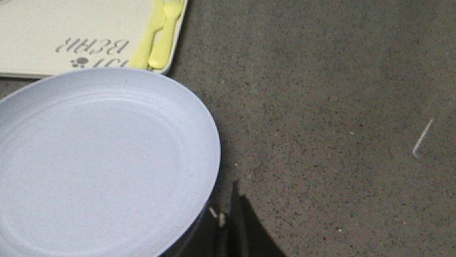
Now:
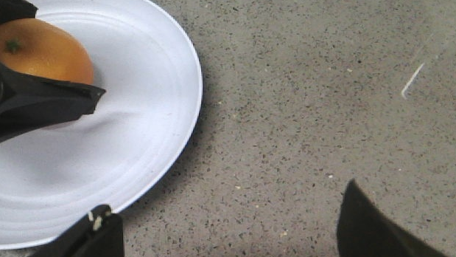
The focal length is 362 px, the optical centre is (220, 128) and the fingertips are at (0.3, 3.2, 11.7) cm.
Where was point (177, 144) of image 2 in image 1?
[199, 202]
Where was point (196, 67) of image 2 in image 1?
[214, 135]
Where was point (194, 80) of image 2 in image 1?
[213, 146]
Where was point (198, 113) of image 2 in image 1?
[216, 175]
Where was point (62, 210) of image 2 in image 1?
out of view
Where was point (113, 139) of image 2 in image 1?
[143, 199]
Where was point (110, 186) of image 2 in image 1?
[139, 241]
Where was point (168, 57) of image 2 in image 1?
[190, 126]
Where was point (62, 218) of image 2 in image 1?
out of view
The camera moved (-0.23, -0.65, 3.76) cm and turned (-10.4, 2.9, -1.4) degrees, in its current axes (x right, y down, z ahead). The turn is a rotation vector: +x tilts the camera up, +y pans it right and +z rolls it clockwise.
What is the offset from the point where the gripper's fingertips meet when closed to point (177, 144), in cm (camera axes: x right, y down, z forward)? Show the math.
In image 1: (199, 202)
Lens distortion: small
Without the rotation = (199, 202) rotated by (10.4, -2.9, 1.4) degrees = (180, 135)
Parallax in y = 135 − 144 = -9 px, too small to triangulate
Estimated depth ≈ 24.7 cm
Right of the camera = (x − centre x) × depth ÷ focal length = (177 − 220) × 24.7 ÷ 362 = -2.9 cm
Down from the camera = (y − centre y) × depth ÷ focal length = (144 − 128) × 24.7 ÷ 362 = 1.1 cm
Offset = (right, down, depth) − fingertips = (-2.9, 1.1, 24.7) − (0.3, 3.2, 11.7) = (-3.2, -2.1, 13.0) cm
Between the fingers? no
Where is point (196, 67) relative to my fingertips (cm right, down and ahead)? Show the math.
In image 1: (214, 135)
Lens distortion: small
Without the rotation = (214, 135) rotated by (10.4, -2.9, 1.4) degrees = (196, 68)
Parallax in y = 68 − 67 = 1 px, too small to triangulate
Estimated depth ≈ 27.4 cm
Right of the camera = (x − centre x) × depth ÷ focal length = (196 − 220) × 27.4 ÷ 362 = -1.8 cm
Down from the camera = (y − centre y) × depth ÷ focal length = (67 − 128) × 27.4 ÷ 362 = -4.6 cm
Offset = (right, down, depth) − fingertips = (-1.8, -4.6, 27.4) − (0.3, 3.2, 11.7) = (-2.1, -7.8, 15.7) cm
Between the fingers? no
